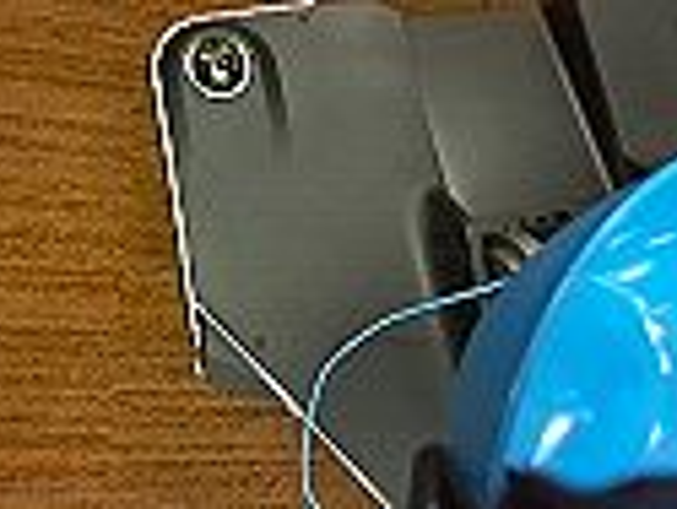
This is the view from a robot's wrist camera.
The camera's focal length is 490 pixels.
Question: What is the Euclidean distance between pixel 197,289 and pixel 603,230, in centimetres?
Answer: 34.1 centimeters

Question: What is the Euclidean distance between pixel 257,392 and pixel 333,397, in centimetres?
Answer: 6.0 centimeters

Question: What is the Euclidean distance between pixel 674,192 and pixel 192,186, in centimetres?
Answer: 35.2 centimeters

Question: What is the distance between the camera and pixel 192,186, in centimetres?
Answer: 41.3 centimeters

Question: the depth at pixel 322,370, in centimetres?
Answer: 39.5 centimeters

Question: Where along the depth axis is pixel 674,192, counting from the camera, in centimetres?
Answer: 13.9 centimeters

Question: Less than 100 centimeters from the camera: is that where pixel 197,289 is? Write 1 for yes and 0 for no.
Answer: 1

